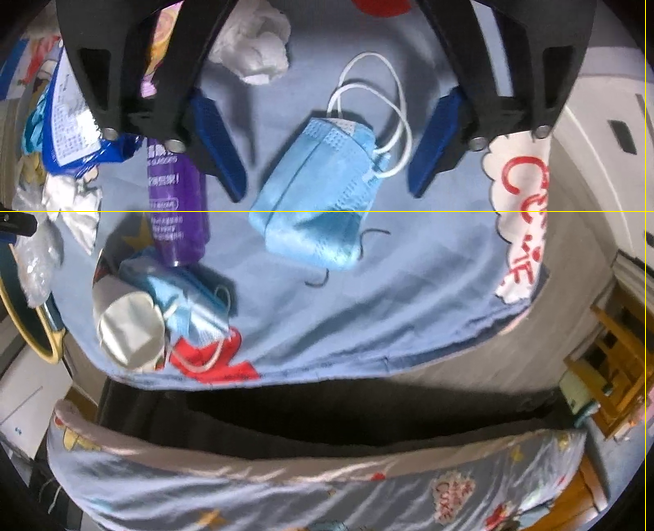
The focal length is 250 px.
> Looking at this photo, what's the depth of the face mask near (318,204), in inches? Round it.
approximately 4 in
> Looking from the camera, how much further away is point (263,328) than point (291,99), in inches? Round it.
approximately 2 in
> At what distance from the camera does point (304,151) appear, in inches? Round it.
approximately 4 in
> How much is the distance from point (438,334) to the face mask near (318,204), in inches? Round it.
approximately 5 in
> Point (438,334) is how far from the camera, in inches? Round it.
approximately 7 in
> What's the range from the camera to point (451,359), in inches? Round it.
approximately 21 in
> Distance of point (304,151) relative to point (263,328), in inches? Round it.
approximately 5 in
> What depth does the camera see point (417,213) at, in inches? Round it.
approximately 6 in
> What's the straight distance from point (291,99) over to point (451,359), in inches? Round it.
approximately 25 in
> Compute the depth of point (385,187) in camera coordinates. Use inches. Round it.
approximately 5 in
